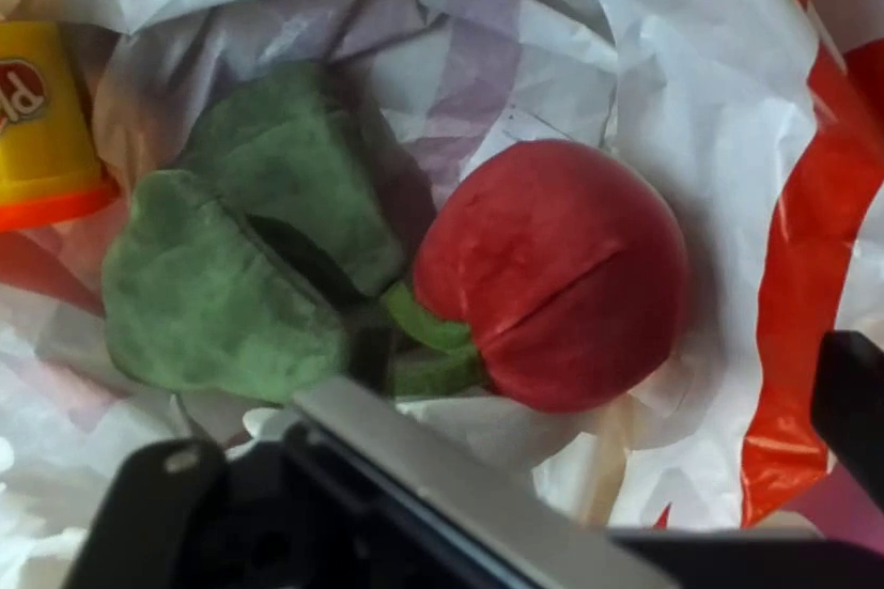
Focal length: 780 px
Can I get the width of the plush in meters? Leave out the unit.
=> 0.066
distance camera the plush
Report lengths in meters. Leave out the unit.
=> 0.205
Depth of the tub from the viewer in meters? Leave out the unit.
=> 0.216
